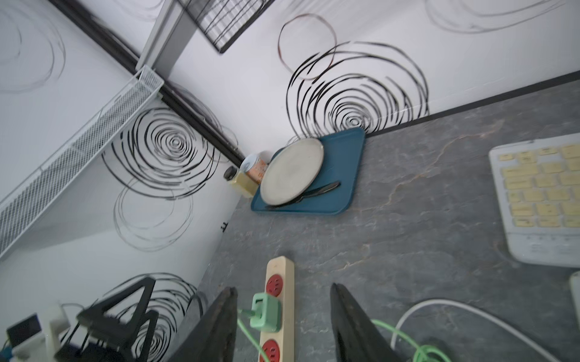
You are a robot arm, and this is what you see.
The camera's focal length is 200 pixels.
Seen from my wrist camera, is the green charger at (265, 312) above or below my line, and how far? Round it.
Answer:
Shift 0.19 meters down to line up.
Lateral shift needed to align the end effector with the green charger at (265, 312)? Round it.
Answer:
Best guess: 0.03 meters to the left.
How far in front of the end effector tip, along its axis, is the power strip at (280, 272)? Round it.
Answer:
0.19 meters.
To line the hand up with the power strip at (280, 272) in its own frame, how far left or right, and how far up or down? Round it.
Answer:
It's 0.01 meters to the left and 0.21 meters down.
